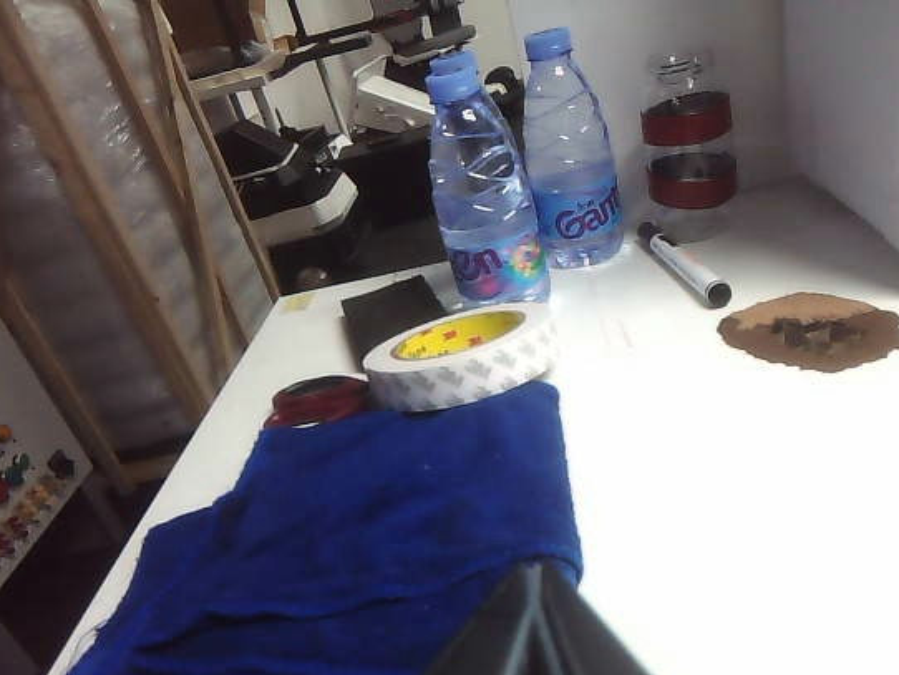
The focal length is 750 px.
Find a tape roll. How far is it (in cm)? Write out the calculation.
Location: (463, 357)
Edge pixels: (370, 385), (555, 331)
Apparent span = √((555 − 370)² + (385 − 331)²) = 193 px
Actual span ≈ 10.9 cm
Distance from the camera = focal length × actual span / apparent span = 750 × 10.9 / 193 = 42.4 cm
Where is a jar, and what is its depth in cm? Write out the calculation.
Location: (692, 169)
Edge pixels: (680, 54), (697, 239)
Apparent span = √((697 − 680)² + (239 − 54)²) = 186 px
Actual span ≈ 13.5 cm
Distance from the camera = focal length × actual span / apparent span = 750 × 13.5 / 186 = 54.4 cm
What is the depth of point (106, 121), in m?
1.069
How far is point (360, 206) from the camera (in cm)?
136.6
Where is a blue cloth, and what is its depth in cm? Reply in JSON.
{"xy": [282, 606], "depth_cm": 29.7}
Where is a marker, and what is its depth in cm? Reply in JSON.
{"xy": [714, 291], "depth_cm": 47.1}
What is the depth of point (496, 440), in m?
0.365
